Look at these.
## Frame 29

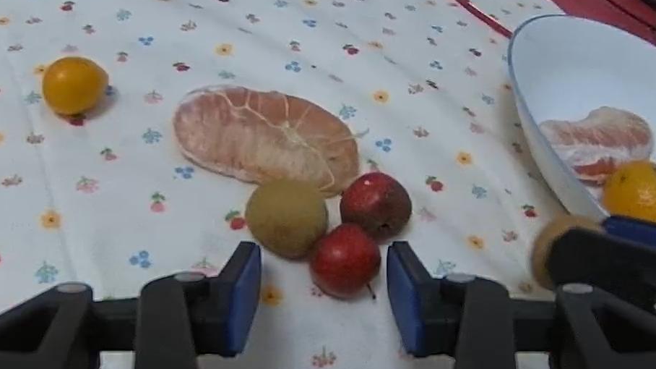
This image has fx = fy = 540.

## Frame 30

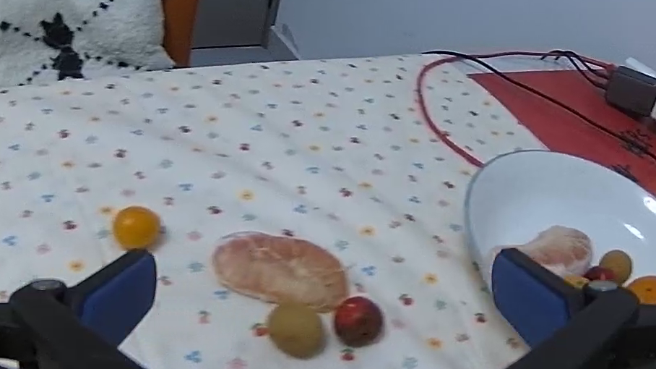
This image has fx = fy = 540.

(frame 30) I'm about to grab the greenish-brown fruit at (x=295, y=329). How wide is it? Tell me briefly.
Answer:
2.7 centimeters wide.
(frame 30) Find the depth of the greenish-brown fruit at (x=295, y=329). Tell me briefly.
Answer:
Close to 24.2 centimeters.
